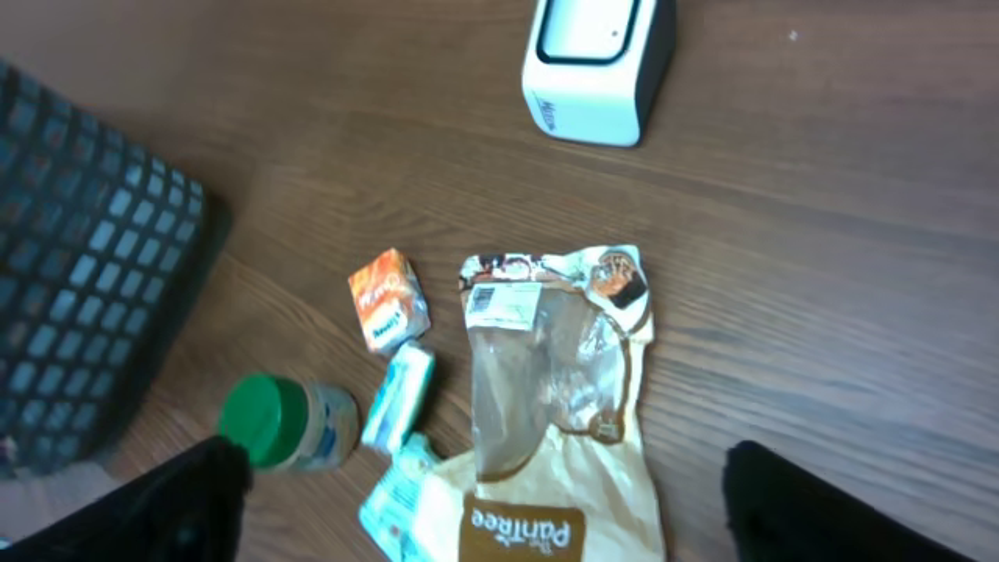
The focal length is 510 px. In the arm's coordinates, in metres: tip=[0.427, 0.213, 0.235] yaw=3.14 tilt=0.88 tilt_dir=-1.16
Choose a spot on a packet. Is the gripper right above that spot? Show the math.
Packet: pixel (391, 303)
Going straight down, the gripper lands at: (673, 467)
Error right in the picture ≈ -0.199 m
Error up in the picture ≈ 0.122 m
Picture right, in the arm's axes = (cos(yaw), sin(yaw)) = (cos(3.14), sin(3.14)) = (-1.000, 0.002)
Picture up, in the arm's axes = (-sin(yaw), cos(yaw)) = (-0.002, -1.000)
Move = error right × picture right + error up × picture up = -0.199 × (-1.000, 0.002) + 0.122 × (-0.002, -1.000) = (0.199, -0.122) m
Target = tip + move = (0.427, 0.213) + (0.199, -0.122) = (0.626, 0.091) m
Distance to move = √(0.199² + (-0.122)²) = 0.233 m
Lined up (within 0.02 m)? 0.233 ≥ 0.02, so no
